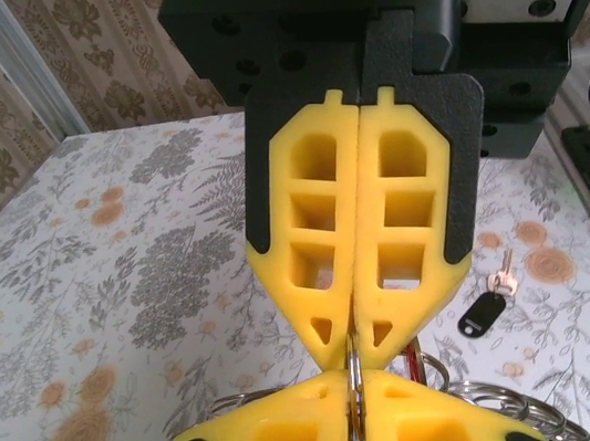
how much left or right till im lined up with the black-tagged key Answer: That's 10 cm right.
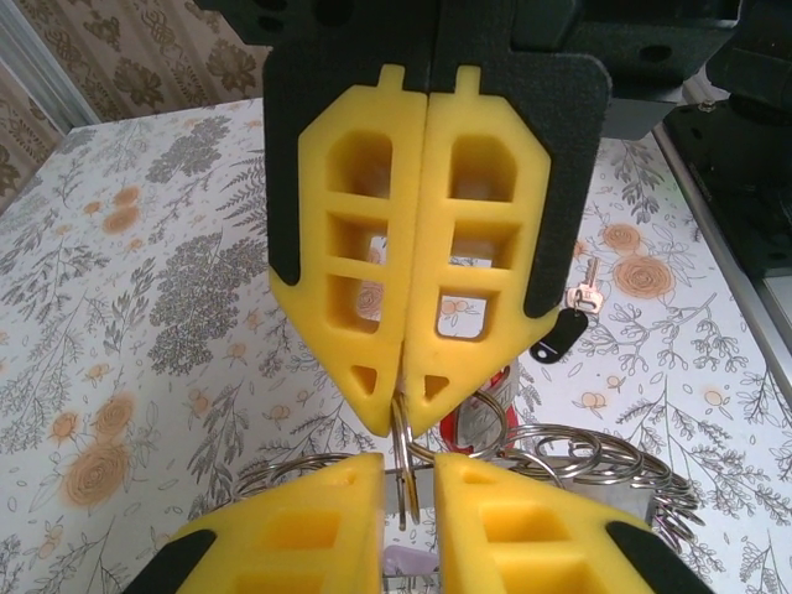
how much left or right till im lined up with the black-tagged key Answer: That's 11 cm right.
